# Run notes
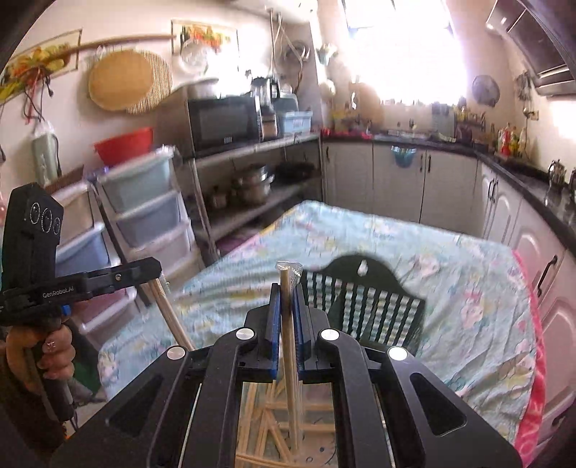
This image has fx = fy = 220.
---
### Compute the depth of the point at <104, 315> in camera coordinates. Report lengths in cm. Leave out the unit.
63.1

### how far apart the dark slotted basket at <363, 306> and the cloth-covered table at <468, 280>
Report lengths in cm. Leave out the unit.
31.4

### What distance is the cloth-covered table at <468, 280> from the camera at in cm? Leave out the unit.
35.8

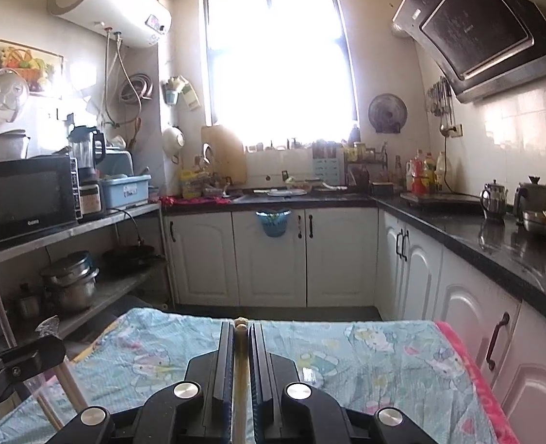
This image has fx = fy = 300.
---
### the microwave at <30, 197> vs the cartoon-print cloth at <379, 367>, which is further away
microwave

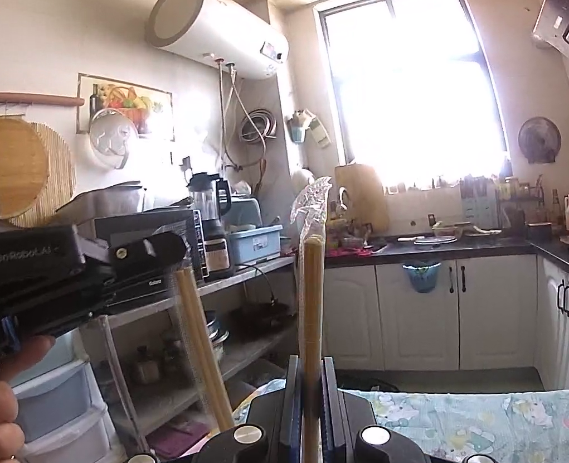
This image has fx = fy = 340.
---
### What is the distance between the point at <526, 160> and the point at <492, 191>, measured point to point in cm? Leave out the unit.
31.3

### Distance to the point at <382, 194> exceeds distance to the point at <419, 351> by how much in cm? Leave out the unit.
56.5

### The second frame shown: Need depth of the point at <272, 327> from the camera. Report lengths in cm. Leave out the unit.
61.7

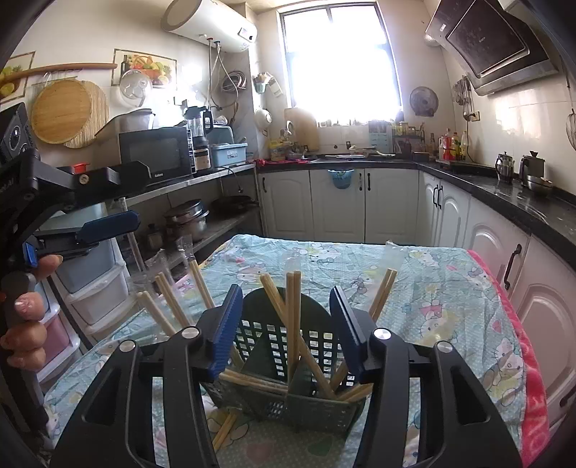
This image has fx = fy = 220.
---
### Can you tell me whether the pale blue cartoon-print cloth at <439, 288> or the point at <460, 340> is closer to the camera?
point at <460, 340>

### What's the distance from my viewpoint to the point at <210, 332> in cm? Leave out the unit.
7.8

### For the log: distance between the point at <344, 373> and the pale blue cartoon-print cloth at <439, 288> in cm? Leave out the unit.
31.7

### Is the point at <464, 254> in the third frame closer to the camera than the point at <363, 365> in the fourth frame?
Nope.

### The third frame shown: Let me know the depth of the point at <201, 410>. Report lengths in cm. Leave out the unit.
116.0

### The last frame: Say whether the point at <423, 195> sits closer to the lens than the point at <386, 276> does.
Nope.

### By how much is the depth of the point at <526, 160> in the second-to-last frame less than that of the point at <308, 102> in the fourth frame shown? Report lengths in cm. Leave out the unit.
28.0

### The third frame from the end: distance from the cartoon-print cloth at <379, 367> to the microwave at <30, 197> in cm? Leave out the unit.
109.3

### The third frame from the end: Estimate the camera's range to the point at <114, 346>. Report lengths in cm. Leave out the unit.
53.4

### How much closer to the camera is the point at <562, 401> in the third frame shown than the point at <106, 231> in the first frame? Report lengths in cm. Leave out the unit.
25.4

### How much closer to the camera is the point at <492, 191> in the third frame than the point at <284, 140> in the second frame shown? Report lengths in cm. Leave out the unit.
36.2

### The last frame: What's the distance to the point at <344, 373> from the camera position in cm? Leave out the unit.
18.5

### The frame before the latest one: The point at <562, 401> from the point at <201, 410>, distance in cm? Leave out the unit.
118.8

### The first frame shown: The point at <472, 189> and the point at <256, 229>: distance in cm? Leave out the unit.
155.2

